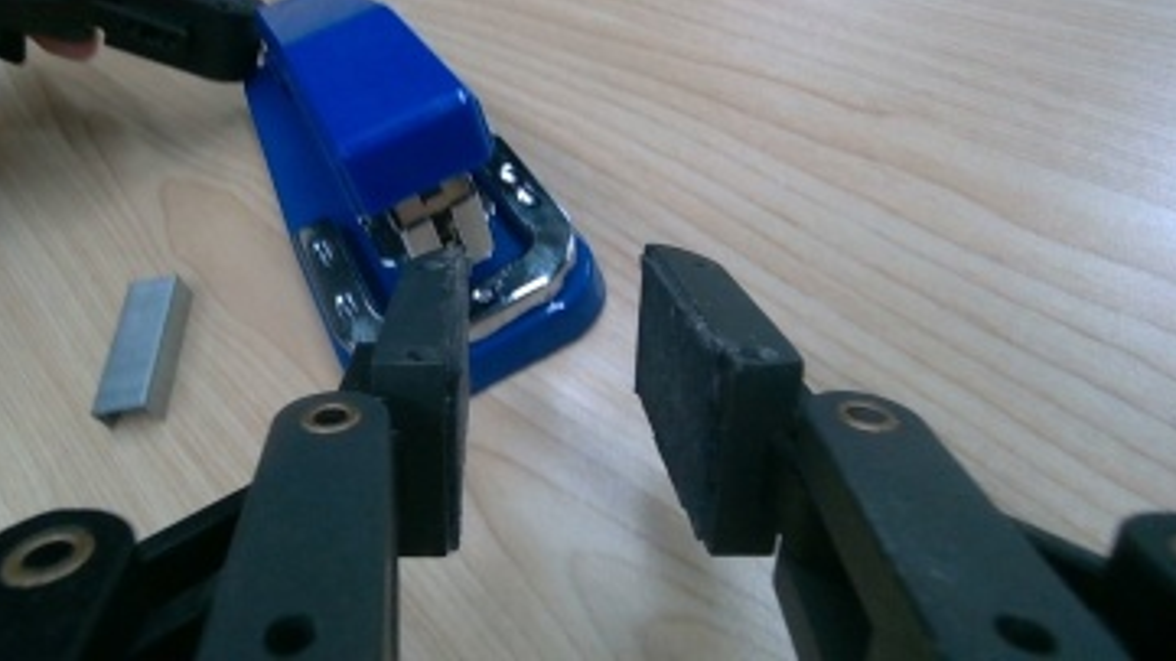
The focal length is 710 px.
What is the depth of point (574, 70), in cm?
20.6
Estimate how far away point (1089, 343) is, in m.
0.127
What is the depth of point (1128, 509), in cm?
10.9
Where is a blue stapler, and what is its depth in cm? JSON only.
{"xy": [399, 180], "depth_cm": 10.9}
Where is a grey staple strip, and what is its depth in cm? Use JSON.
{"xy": [144, 353], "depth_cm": 15.6}
